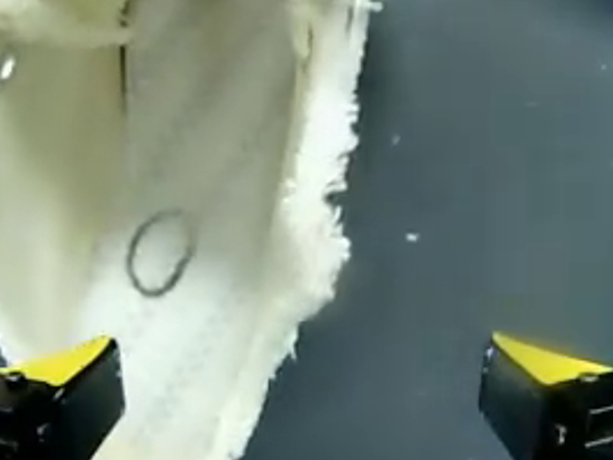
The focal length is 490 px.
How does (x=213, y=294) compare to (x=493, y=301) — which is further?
(x=493, y=301)

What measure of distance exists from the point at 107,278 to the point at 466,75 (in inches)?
6.38

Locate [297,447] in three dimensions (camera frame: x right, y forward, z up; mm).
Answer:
(-4, 191, -91)

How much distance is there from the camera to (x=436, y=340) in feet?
0.64

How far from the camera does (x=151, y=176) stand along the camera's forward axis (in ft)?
0.55

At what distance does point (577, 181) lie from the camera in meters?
0.20

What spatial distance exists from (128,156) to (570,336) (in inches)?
8.15

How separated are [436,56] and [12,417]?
18.8 centimetres

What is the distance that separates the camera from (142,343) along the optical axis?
168 millimetres

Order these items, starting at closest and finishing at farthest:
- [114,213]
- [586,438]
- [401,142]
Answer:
[586,438]
[114,213]
[401,142]

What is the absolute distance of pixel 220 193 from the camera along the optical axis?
170 mm

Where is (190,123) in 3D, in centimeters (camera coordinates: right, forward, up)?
(-4.1, 16.8, 3.7)

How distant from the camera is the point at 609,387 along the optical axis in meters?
0.07

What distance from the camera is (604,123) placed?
0.20 metres

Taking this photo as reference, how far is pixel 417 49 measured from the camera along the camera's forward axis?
18.5cm

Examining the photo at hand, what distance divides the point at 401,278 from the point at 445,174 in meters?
0.04

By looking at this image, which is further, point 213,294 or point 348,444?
point 348,444

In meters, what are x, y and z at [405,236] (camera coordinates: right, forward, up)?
(0.039, 0.190, -0.003)

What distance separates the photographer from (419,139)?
188mm

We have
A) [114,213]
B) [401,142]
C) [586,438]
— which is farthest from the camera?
[401,142]

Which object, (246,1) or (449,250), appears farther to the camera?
(449,250)

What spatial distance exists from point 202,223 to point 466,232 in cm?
10.4

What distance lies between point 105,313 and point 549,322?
187 mm
